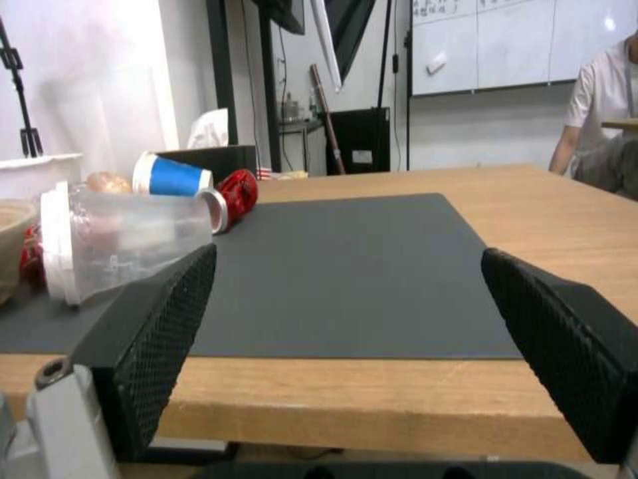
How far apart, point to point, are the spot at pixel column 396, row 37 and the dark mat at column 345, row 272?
100.8 inches
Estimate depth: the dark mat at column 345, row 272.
12.1 inches
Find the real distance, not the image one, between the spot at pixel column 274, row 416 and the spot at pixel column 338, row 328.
2.8 inches
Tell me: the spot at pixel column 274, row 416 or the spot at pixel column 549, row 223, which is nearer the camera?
the spot at pixel column 274, row 416
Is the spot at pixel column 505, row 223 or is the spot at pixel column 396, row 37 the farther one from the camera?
the spot at pixel column 396, row 37
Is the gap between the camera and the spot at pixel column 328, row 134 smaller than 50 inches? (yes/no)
no
